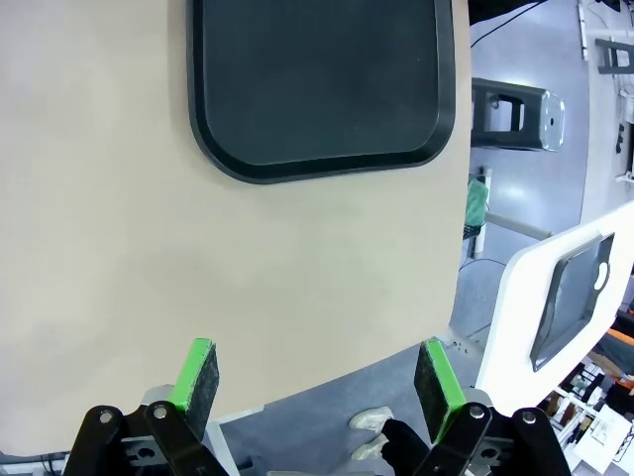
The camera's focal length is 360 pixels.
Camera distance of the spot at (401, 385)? I'd say 74.9 in.
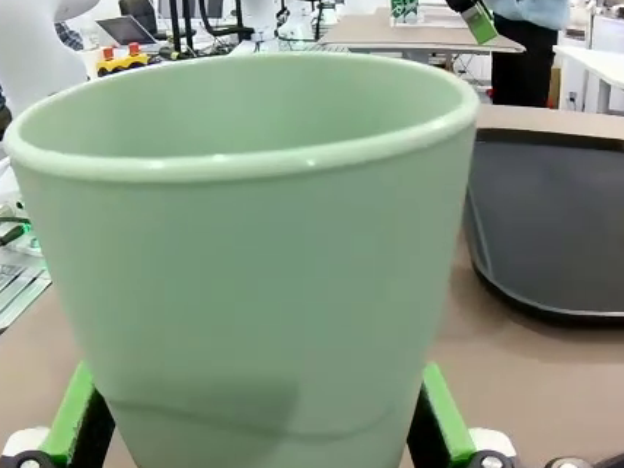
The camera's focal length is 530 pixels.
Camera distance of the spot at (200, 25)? I'd say 93.5 in.
